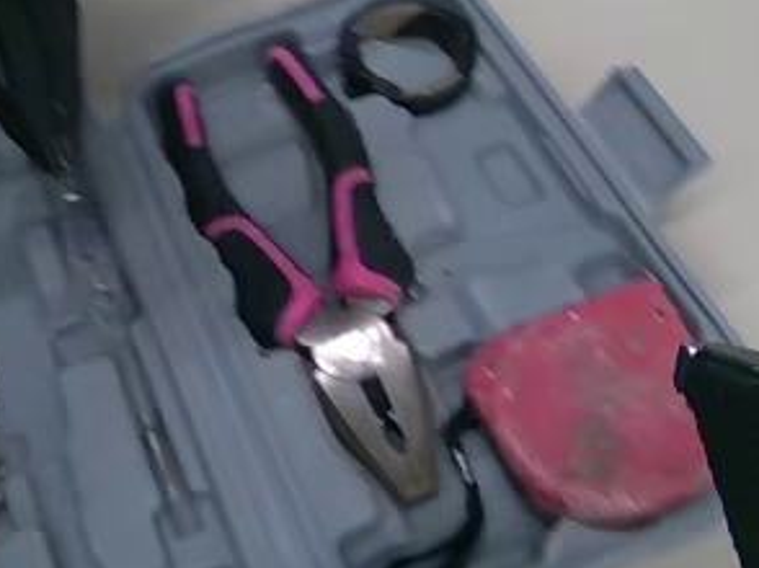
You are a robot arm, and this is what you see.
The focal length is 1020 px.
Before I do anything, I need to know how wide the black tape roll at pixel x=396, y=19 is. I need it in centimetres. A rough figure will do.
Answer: 4 centimetres
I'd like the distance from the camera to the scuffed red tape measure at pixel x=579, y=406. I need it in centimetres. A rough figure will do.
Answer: 25 centimetres
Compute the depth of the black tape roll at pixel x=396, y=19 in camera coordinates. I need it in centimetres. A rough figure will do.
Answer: 33 centimetres
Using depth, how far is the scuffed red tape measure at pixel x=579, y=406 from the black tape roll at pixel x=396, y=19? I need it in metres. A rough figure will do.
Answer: 0.15 metres
